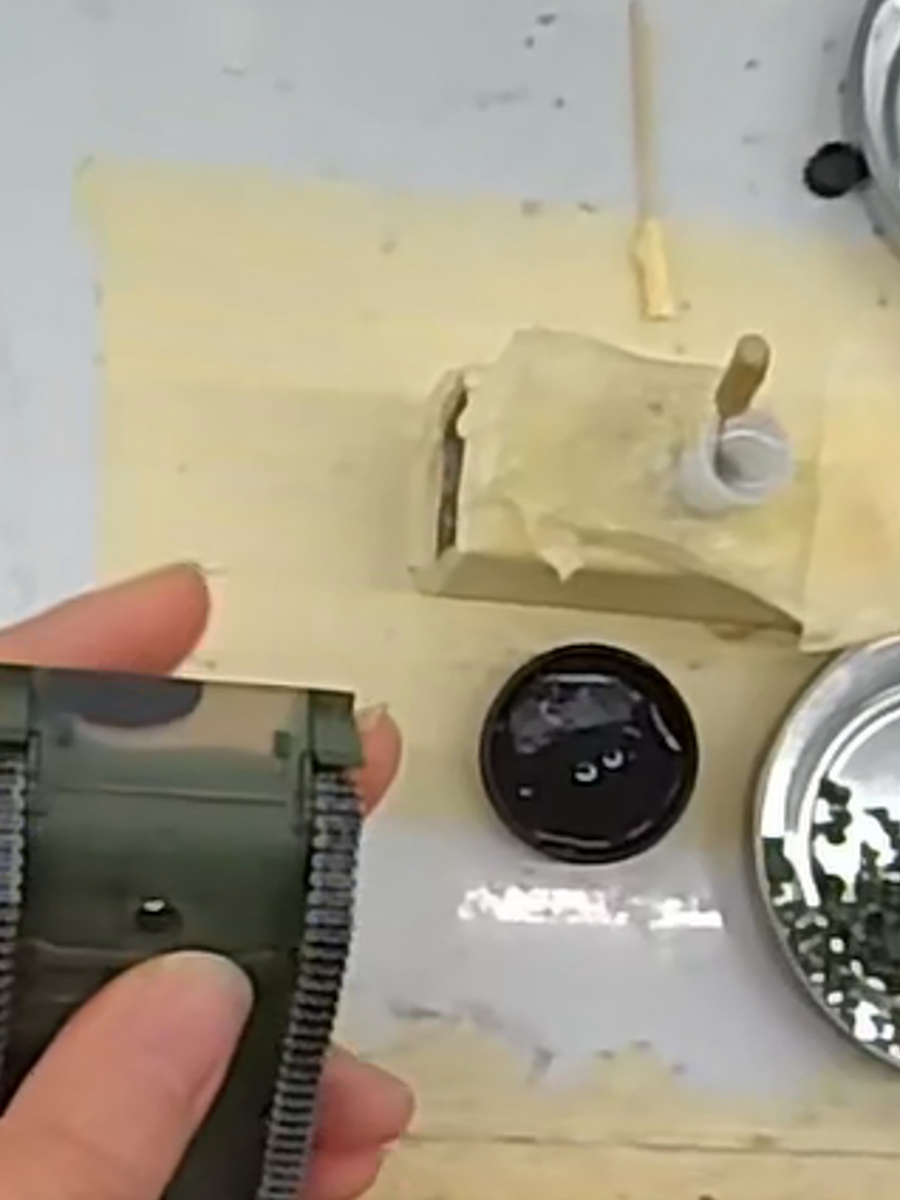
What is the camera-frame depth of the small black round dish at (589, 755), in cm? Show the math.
Edge pixels: (589, 644), (589, 866)
Actual size across the line of sight ≈ 3.7 cm
Size in pixels = 866 − 644 = 222 px
Focal length ≈ 1640 px
Depth = focal length × actual size ÷ size in pixels = 1640 × 3.7 ÷ 222 = 27.3 cm
